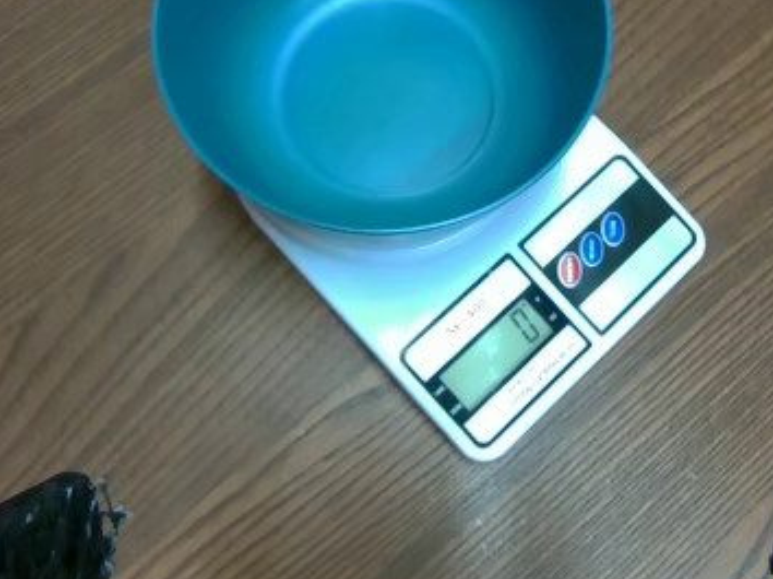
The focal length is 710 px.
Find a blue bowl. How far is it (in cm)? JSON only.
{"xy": [383, 18], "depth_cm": 32.4}
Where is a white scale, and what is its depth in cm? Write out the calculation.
Location: (488, 304)
Opposite edges: (365, 339), (604, 127)
Size in pixels = √((604 − 365)² + (339 − 127)²) = 319 px
Real size ≈ 14.9 cm
Distance from the camera = focal length × real size ÷ size in pixels = 710 × 14.9 ÷ 319 = 33.2 cm
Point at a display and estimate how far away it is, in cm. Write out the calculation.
Location: (474, 374)
Opposite edges: (455, 393), (538, 315)
Size in pixels = √((538 − 455)² + (393 − 315)²) = 114 px
Real size ≈ 5.0 cm
Distance from the camera = focal length × real size ÷ size in pixels = 710 × 5.0 ÷ 114 = 31.1 cm
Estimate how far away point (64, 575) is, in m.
0.087
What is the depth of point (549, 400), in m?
0.308
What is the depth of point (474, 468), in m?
0.314
